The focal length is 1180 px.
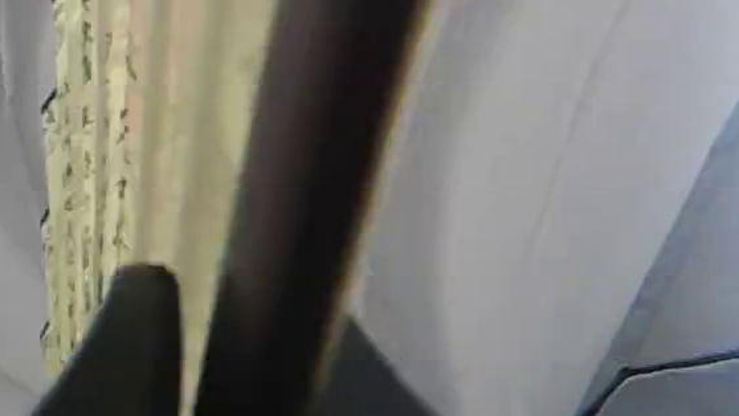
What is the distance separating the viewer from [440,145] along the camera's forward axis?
179.7cm

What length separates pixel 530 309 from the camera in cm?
219.3

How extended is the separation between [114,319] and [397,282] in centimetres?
193.4

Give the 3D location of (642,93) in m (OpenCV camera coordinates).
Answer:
(0.394, -0.170, 1.801)

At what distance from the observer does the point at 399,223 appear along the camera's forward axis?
1913 millimetres

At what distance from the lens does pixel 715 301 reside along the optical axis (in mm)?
2576

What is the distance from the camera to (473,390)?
7.685ft

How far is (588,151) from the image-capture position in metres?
1.885

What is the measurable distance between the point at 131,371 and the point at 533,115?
1.724 metres

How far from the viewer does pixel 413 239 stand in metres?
1.943

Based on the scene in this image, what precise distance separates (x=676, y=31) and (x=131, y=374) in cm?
169.9

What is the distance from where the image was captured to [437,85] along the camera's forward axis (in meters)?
1.720

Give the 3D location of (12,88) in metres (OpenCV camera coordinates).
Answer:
(-0.517, -0.172, 1.679)

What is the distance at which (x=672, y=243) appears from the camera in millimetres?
2348

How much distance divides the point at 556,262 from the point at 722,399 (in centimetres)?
88.0

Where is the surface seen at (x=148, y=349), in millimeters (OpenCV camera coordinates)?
(-18, 11, 97)
